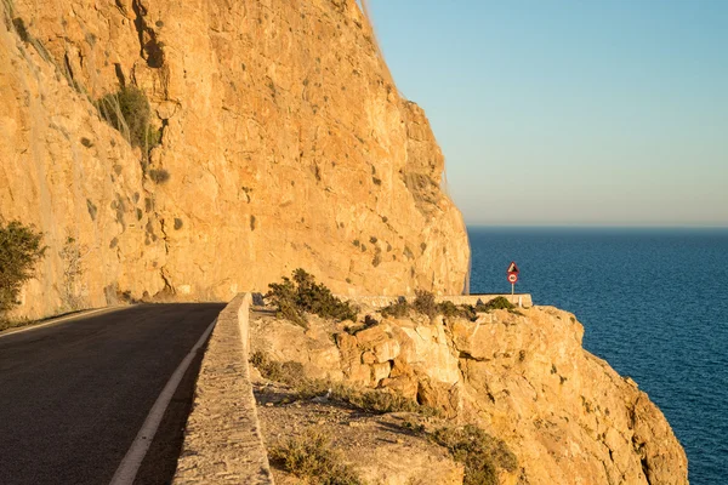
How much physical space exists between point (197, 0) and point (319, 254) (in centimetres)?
1758

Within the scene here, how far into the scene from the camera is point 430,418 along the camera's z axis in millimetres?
10570

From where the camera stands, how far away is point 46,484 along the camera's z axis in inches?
218

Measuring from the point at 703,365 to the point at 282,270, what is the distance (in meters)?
31.0

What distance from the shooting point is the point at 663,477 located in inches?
1165

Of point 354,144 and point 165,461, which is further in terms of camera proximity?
point 354,144

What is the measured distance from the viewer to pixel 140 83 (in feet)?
122

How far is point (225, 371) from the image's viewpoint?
315 inches

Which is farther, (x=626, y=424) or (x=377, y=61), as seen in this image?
(x=377, y=61)

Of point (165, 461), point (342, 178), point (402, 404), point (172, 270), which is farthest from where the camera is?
point (342, 178)

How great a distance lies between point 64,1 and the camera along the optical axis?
35.4 m

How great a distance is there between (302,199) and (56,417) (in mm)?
37562

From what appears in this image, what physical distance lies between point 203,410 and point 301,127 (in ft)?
134

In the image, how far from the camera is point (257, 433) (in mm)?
5609

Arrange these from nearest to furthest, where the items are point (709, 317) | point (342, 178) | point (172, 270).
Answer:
1. point (172, 270)
2. point (342, 178)
3. point (709, 317)

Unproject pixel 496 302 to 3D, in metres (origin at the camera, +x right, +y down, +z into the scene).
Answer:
(6.20, 2.80, 31.00)

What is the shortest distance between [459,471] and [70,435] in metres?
4.94

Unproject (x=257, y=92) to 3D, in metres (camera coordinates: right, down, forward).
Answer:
(-6.88, -9.71, 43.03)

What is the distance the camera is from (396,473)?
319 inches

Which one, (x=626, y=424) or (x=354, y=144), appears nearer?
(x=626, y=424)

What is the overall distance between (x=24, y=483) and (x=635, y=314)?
2925 inches

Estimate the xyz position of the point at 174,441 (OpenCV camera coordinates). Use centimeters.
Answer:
(-191, 201, 668)

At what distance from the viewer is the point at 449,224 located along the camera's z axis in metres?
57.2
